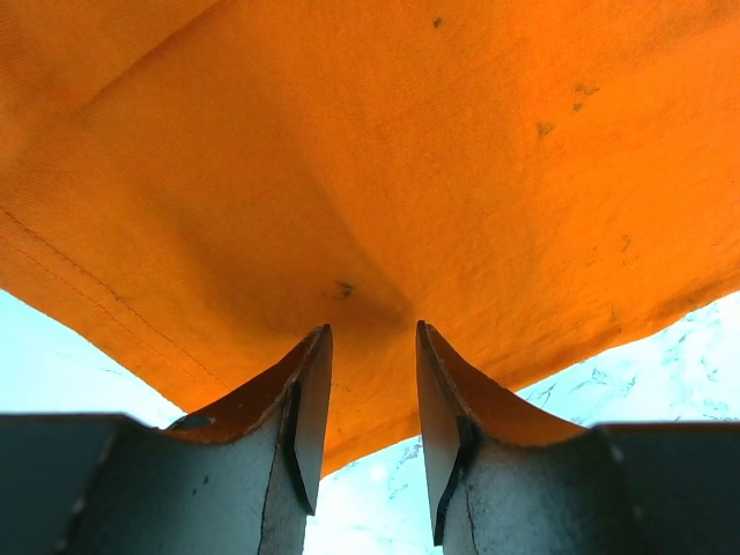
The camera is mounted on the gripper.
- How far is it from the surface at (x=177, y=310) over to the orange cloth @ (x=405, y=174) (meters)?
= 0.085
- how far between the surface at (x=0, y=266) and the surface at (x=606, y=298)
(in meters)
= 0.198
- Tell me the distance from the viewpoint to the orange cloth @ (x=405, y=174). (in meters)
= 0.131
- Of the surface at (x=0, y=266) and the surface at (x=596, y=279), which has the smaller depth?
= surface at (x=0, y=266)
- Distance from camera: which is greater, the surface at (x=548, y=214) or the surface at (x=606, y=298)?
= surface at (x=606, y=298)
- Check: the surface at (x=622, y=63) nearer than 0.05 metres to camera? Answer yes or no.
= No.
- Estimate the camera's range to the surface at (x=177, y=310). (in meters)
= 0.146
